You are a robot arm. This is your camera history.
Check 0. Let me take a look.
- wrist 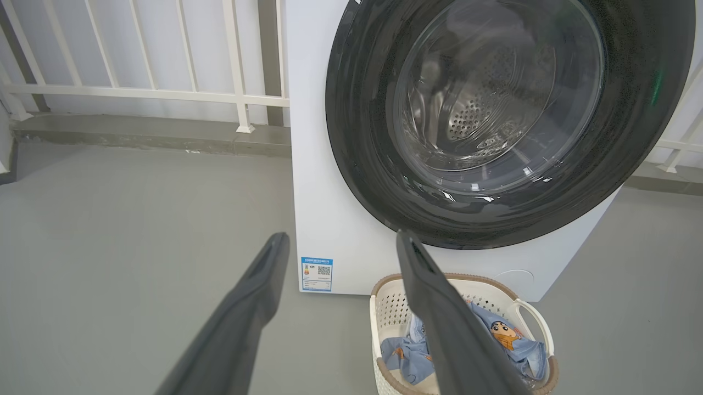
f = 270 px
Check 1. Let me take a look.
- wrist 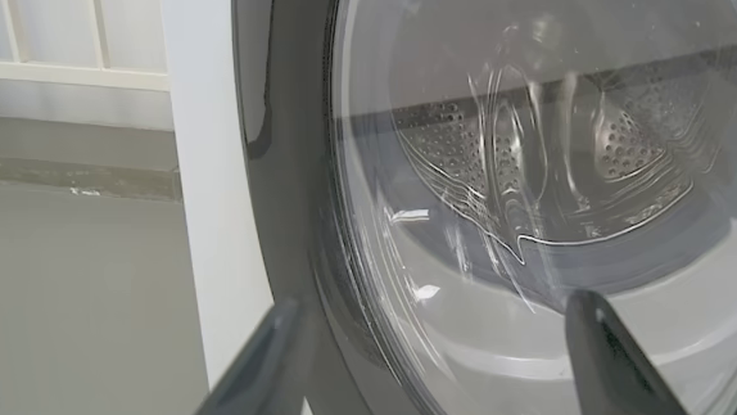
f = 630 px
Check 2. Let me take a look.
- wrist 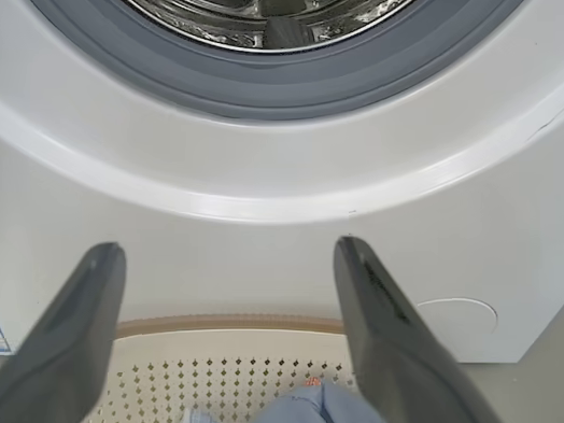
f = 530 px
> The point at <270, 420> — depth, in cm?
40.8 centimeters
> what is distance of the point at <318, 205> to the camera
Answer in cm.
39.4 centimeters
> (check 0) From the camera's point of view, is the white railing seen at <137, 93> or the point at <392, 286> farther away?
The white railing seen at <137, 93>
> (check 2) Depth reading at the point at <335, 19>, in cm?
32.5 centimeters
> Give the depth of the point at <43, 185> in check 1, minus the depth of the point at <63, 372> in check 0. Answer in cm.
91.0 centimeters
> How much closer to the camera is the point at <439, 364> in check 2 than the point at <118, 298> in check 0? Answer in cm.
49.3 centimeters
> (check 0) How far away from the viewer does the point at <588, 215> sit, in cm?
49.4 centimeters
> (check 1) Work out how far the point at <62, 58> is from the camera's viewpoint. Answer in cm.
138.4 centimeters
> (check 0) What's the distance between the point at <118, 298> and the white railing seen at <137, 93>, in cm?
94.2 centimeters
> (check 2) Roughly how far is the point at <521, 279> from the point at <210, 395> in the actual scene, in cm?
27.5 centimeters
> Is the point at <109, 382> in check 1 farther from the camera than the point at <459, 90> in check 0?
Yep
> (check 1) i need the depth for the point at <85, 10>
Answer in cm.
133.0 centimeters
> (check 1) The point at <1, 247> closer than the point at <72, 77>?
Yep
